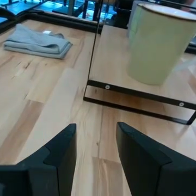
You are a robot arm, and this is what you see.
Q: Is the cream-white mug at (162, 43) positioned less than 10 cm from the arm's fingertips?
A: no
